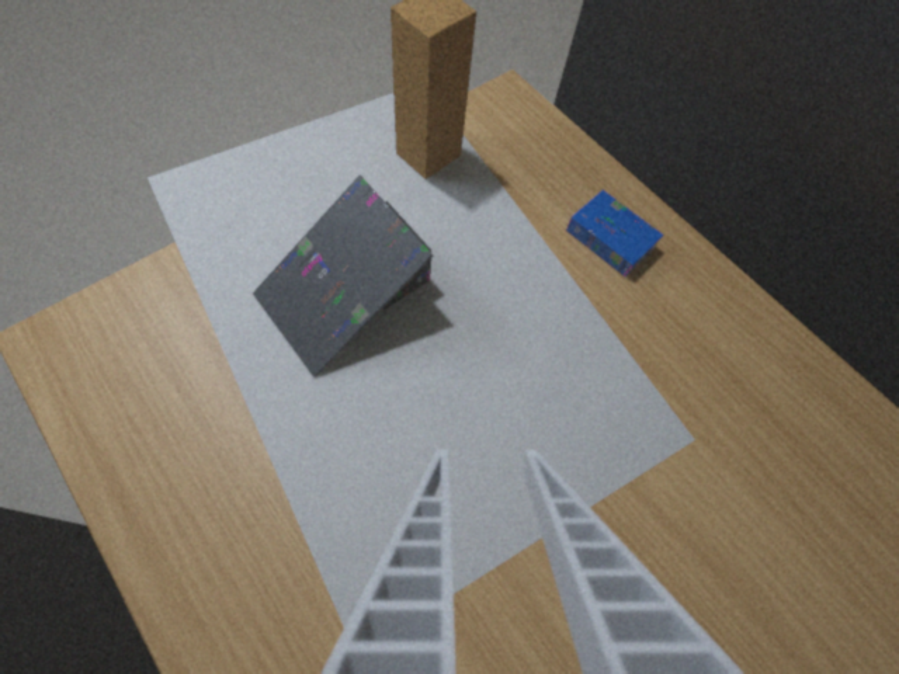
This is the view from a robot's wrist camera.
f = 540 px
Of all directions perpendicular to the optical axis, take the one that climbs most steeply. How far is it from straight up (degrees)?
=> 64
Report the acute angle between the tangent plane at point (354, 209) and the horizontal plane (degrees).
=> 31
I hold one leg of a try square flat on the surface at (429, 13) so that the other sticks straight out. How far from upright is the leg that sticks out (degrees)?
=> 0
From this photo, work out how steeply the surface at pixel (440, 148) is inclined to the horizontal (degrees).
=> 90
